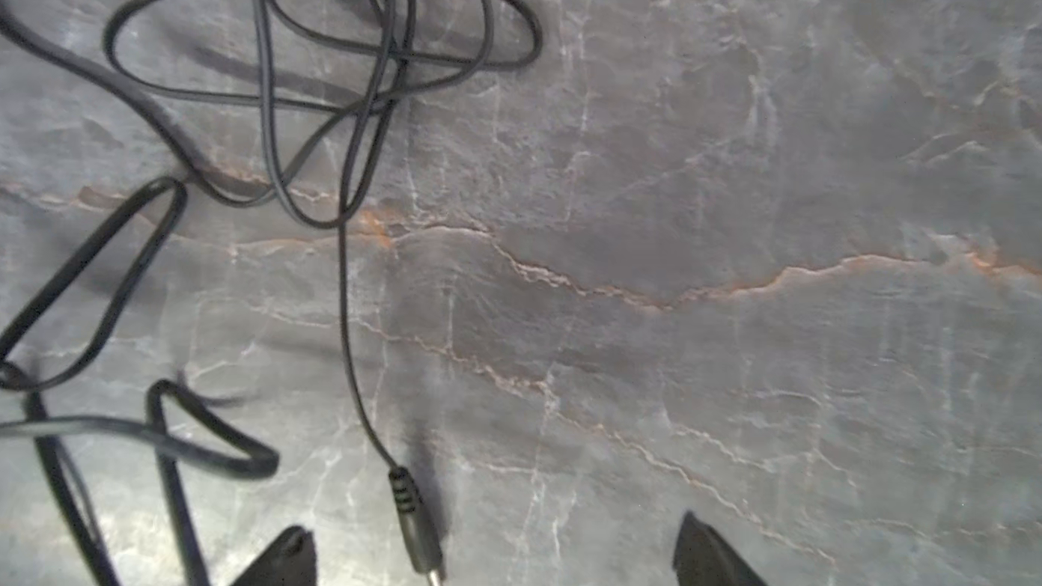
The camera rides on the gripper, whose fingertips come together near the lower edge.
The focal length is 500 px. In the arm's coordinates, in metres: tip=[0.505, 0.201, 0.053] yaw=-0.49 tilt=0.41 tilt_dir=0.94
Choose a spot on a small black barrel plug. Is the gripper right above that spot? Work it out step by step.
Small black barrel plug: pixel (419, 536)
Where the gripper would land: (481, 463)
Gap right in the picture ≈ -0.016 m
Gap up in the picture ≈ -0.014 m
Picture right, in the arm's axes = (cos(yaw), sin(yaw)) = (cos(-0.49), sin(-0.49)) = (0.882, -0.471)
Picture up, in the arm's axes = (-sin(yaw), cos(yaw)) = (0.471, 0.882)
Move = gap right * picture right + gap up * picture up = -0.016 * (0.882, -0.471) + (-0.014) * (0.471, 0.882) = (-0.021, -0.005) m
Target = tip + move = (0.505, 0.201) + (-0.021, -0.005) = (0.484, 0.196) m
Distance to move = sqrt((-0.021)^2 + (-0.005)^2) = 0.022 m
Lined up (within 0.02 m)? 0.022 >= 0.02, so no
